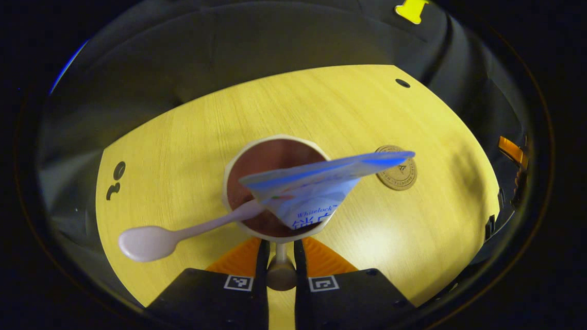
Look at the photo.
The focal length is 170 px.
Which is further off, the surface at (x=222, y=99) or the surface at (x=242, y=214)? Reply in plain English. For the surface at (x=222, y=99) versus the surface at (x=242, y=214), the deeper object is the surface at (x=222, y=99).
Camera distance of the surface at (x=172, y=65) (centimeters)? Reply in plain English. The camera sees the surface at (x=172, y=65) at a depth of 19.0 cm.
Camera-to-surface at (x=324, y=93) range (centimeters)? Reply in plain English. The surface at (x=324, y=93) lies at roughly 32.6 cm from the camera.
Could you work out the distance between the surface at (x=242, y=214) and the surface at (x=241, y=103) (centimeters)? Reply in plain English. As the crow flies, the surface at (x=242, y=214) to the surface at (x=241, y=103) is 29.5 cm.
